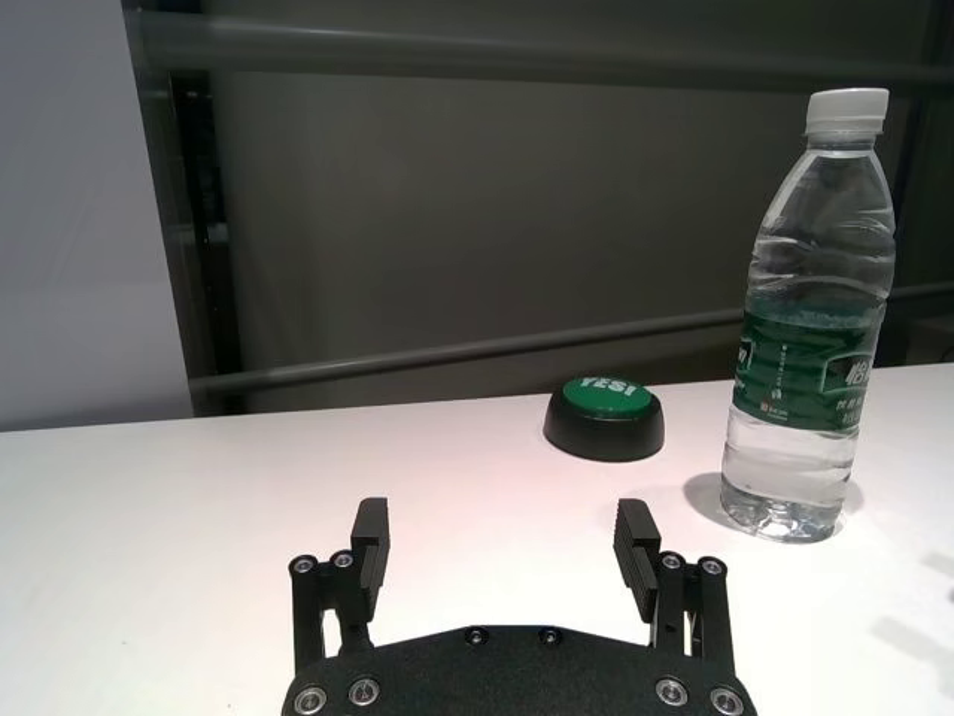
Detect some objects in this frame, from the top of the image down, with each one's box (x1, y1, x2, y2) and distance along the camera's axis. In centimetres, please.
1. clear plastic water bottle: [721, 88, 894, 541]; 26.6 cm
2. green and black button: [544, 377, 665, 461]; 39.3 cm

